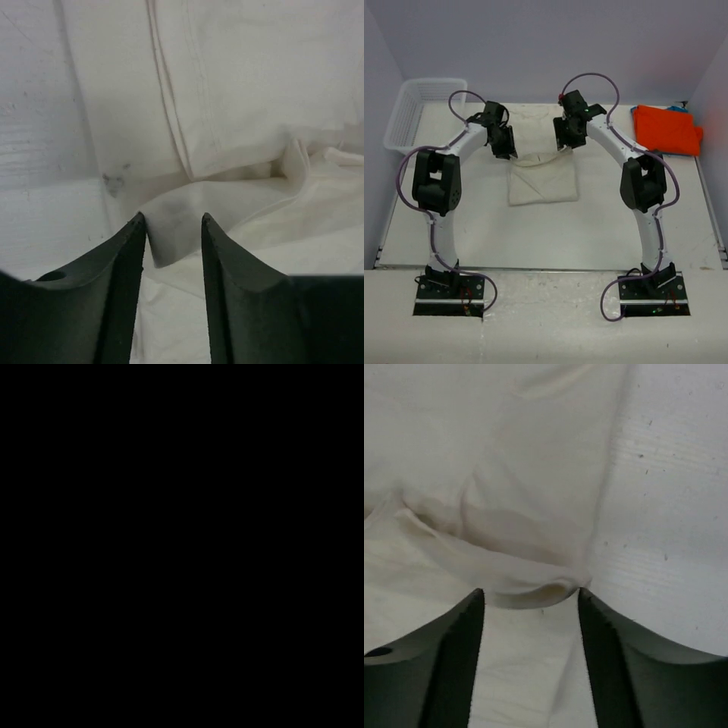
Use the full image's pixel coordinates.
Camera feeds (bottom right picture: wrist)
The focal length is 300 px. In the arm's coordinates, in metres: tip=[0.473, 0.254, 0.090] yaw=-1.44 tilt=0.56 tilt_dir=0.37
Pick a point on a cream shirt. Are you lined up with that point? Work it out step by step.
Cream shirt: at (437, 455)
Spot straight below the gripper: (547, 543)
Gap right in the image ≈ -0.076 m
Gap up in the image ≈ 0.061 m
Image right, in the arm's axes = (cos(yaw), sin(yaw)) = (cos(-1.44), sin(-1.44)) = (0.130, -0.991)
Image up, in the arm's axes = (-sin(yaw), cos(yaw)) = (0.991, 0.130)
Move = gap right × image right + gap up × image up = -0.076 × (0.130, -0.991) + 0.061 × (0.991, 0.130) = (0.051, 0.083) m
New position = tip + move = (0.473, 0.254) + (0.051, 0.083) = (0.524, 0.337) m
Distance to move = √(0.051² + 0.083²) = 0.097 m
Lined up (within 0.02 m)? 0.097 ≥ 0.02, so no
